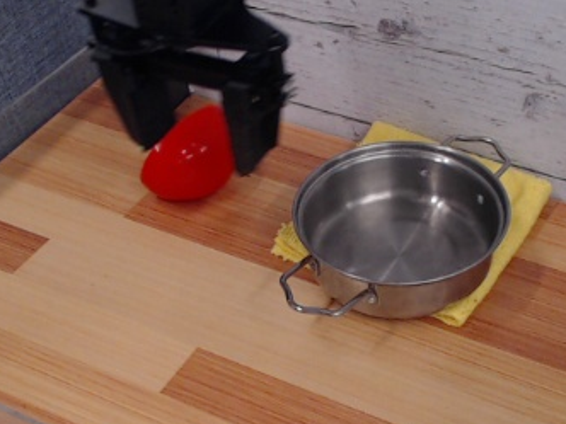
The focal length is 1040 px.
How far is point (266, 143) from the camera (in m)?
0.465
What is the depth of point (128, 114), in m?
0.468
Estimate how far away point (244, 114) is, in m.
0.430
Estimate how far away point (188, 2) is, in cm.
41.1
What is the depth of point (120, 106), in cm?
46.6
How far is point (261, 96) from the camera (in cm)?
43.1
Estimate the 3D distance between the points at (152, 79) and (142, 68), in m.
0.017
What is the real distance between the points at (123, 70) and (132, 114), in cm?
2.2
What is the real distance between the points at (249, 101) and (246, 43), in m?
0.024
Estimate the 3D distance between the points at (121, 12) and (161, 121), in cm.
6.1
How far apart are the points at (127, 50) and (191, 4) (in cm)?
5.3
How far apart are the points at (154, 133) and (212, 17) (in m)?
0.076
